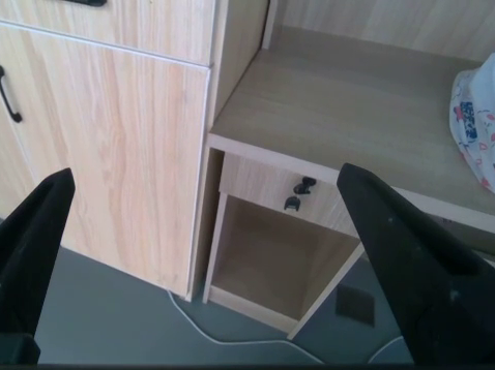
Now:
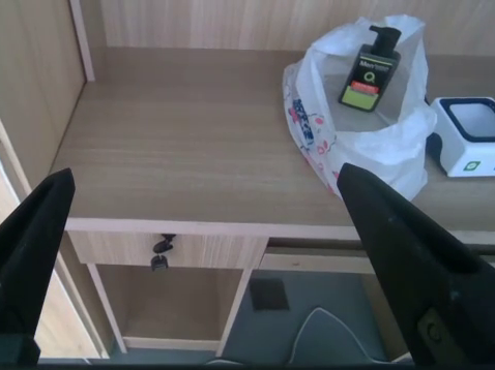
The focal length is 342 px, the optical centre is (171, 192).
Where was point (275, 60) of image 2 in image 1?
[450, 65]
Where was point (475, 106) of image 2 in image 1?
out of view
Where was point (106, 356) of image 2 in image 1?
[189, 298]
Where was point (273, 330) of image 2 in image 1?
[351, 339]
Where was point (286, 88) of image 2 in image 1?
[456, 89]
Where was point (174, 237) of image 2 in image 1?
[313, 184]
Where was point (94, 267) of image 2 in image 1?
[225, 198]
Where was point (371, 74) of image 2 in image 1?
out of view
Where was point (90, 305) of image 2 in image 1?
[202, 239]
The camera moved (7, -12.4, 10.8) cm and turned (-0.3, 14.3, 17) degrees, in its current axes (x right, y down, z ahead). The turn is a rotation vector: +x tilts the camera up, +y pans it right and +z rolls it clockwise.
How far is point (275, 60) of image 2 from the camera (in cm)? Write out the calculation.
Match in image 1: (450, 65)
Lens distortion: small
Without the rotation = (450, 65) rotated by (0.3, -14.3, -17) degrees = (291, 26)
Disparity in y = 26 − 60 = -34 px
Pixels from centre = 26 − 192 = -166 px
Depth = (focal length × move down − pixels from centre × move ahead) / disparity = (342 × (-12.4) − (-166) × 10.8) / (-34) = (-4240.8 − (-1792.8)) / (-34) = -2448 / (-34) = 72.0 cm
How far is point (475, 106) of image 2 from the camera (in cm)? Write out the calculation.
Match in image 1: out of view, so can't triangulate
Depth by eye ≈ 51.5 cm
